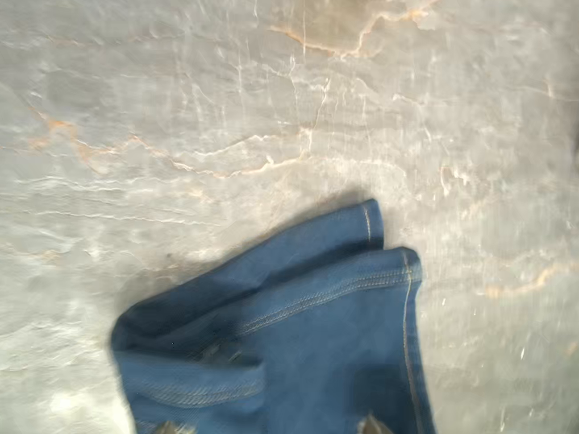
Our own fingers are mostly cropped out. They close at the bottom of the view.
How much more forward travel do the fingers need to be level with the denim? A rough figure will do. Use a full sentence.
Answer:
Along where the gripper points, the separation between its tips and the denim is 0.14 m.
